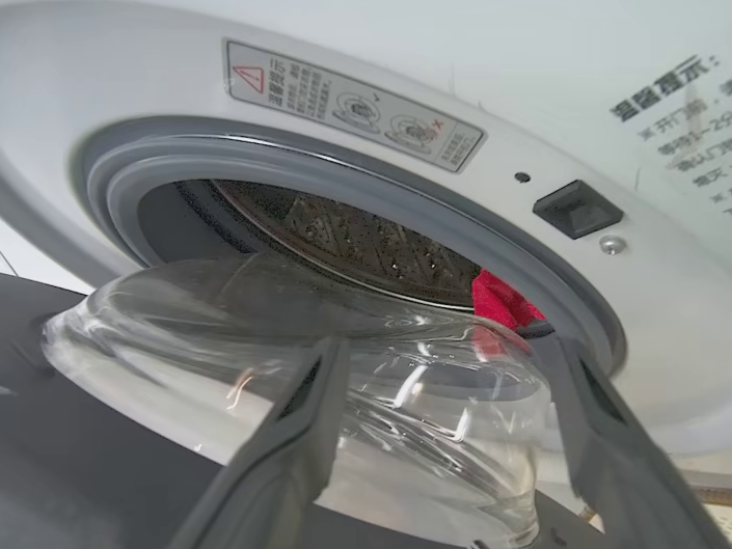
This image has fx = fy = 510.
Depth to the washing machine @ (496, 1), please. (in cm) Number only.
9.4
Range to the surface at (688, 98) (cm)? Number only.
9.3
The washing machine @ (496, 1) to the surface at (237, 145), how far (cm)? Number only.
13.2
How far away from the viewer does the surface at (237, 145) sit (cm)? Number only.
20.4
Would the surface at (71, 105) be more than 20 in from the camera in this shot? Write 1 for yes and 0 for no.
0
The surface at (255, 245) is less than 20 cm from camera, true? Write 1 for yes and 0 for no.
0
